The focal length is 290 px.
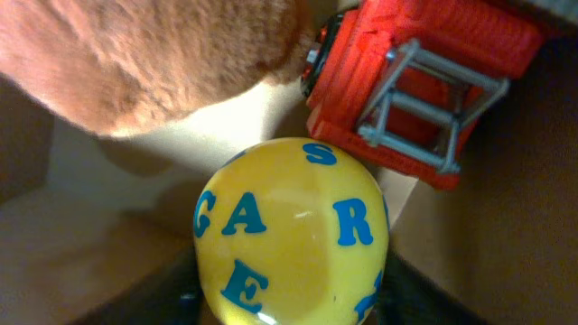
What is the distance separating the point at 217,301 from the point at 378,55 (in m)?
0.079

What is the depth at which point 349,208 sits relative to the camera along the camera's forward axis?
0.073 m

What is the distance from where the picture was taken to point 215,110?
0.467ft

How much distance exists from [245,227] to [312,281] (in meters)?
0.021

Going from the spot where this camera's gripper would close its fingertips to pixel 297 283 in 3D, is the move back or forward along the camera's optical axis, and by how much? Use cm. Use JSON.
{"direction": "back", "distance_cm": 2.5}

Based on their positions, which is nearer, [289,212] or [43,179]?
[289,212]

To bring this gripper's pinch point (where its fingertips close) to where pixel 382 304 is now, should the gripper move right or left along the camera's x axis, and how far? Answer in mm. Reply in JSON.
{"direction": "right", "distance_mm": 28}

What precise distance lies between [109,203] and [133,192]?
16 mm

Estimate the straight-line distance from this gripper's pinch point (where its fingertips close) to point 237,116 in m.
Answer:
0.078

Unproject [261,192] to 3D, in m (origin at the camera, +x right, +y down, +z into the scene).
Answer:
(-0.006, 0.008, 0.072)

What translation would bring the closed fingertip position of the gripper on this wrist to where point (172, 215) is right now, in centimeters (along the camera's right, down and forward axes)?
(-6.1, -0.6, 6.4)

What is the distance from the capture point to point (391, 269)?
7.9cm

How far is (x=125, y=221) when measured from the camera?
0.159 metres

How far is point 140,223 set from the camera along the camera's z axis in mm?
160

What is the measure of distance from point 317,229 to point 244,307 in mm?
26

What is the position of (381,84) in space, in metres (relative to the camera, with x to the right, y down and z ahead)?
(0.026, -0.021, 0.081)

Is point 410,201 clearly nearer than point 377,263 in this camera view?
No

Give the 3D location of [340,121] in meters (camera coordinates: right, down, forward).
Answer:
(0.016, -0.012, 0.088)

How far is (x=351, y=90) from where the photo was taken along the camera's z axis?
0.280 ft

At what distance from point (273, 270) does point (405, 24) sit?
70 mm

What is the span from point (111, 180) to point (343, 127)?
0.131 m

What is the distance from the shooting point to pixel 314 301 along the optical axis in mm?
70

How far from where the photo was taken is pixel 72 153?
0.499 feet

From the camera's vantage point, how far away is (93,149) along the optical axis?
5.94 inches
